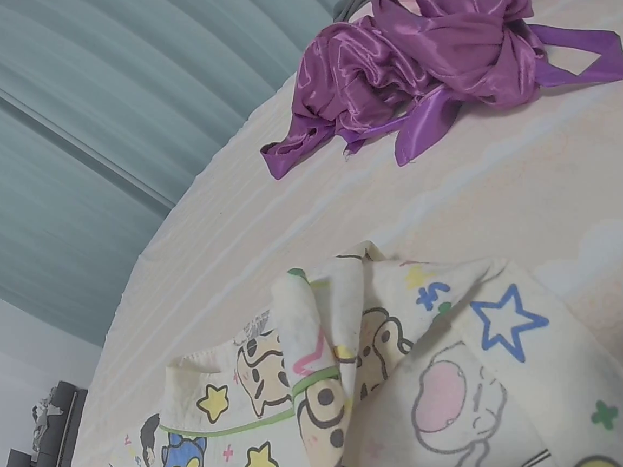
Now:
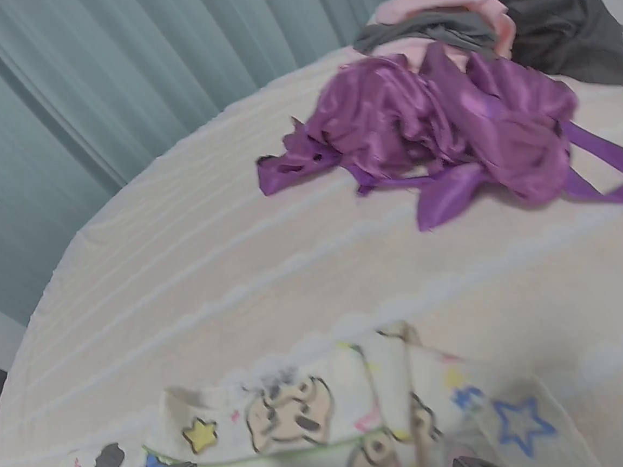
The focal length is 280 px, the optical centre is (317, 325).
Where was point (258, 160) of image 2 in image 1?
[263, 149]
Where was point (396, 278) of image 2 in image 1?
[377, 213]
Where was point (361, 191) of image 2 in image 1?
[349, 149]
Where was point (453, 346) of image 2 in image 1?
[430, 260]
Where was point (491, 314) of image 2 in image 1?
[470, 220]
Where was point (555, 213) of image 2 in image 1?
[535, 109]
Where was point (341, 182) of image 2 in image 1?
[336, 147]
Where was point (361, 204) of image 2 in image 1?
[350, 160]
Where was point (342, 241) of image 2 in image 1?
[333, 196]
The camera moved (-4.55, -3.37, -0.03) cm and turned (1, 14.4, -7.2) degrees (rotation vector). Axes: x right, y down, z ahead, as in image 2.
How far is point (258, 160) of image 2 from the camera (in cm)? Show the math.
Match in image 1: (263, 149)
Lens distortion: too large to triangulate
Depth by eye ≈ 27.7 cm
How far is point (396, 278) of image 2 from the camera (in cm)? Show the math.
Match in image 1: (377, 213)
Lens distortion: small
With the camera's turn undone = (377, 213) rotated by (-1, -14.4, 7.2) degrees = (318, 225)
Disparity in x = 318 - 396 = -78 px
Pixels from centre = 318 - 317 = 1 px
Depth = (focal length · move right - pixels from centre · move ahead) / disparity = (280 · (-4.55) - 1 · (-0.03)) / (-78) = (-1274 - (-0.03)) / (-78) = -1273.97 / (-78) = 16.3 cm
